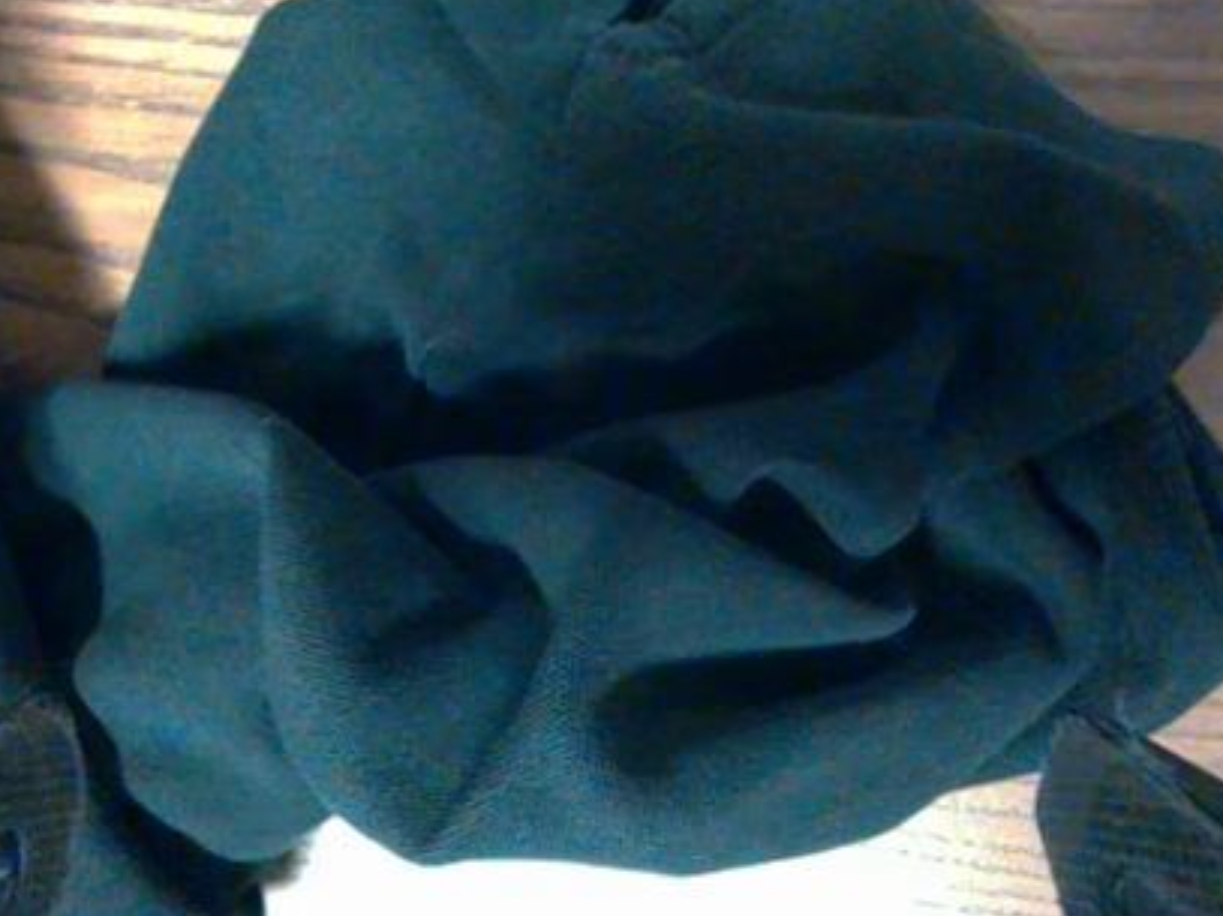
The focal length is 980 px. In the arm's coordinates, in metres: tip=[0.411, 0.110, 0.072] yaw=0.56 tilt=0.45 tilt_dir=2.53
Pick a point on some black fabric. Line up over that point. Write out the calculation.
Black fabric: at (614, 506)
Going straight down, the gripper lands at: (610, 684)
Offset right in the image: about -0.001 m
Offset up in the image: about 0.022 m
Image right, in the arm's axes = (cos(yaw), sin(yaw)) = (cos(0.56), sin(0.56)) = (0.847, 0.531)
Image up, in the arm's axes = (-sin(yaw), cos(yaw)) = (-0.531, 0.847)
Move = offset right * image right + offset up * image up = -0.001 * (0.847, 0.531) + 0.022 * (-0.531, 0.847) = (-0.013, 0.018) m
Goal = tip + move = (0.411, 0.110) + (-0.013, 0.018) = (0.398, 0.128) m
Length of the move = sqrt((-0.013)^2 + 0.018^2) = 0.022 m
Lined up to begin with (within 0.02 m)? 0.022 >= 0.02, so no
